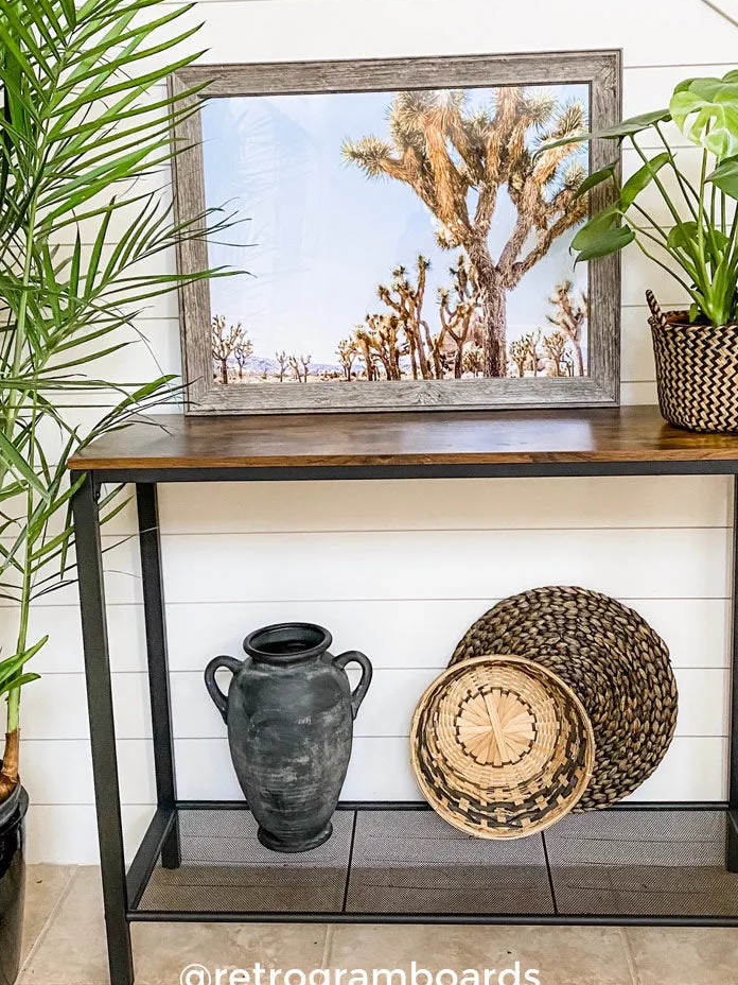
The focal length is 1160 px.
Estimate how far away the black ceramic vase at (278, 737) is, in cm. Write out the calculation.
Edges: (288, 623), (288, 853)
Real span ≈ 36.9 cm
Apparent span = 853 − 623 = 230 px
Distance from the camera = focal length × real span ÷ apparent span = 1160 × 36.9 ÷ 230 = 186.1 cm
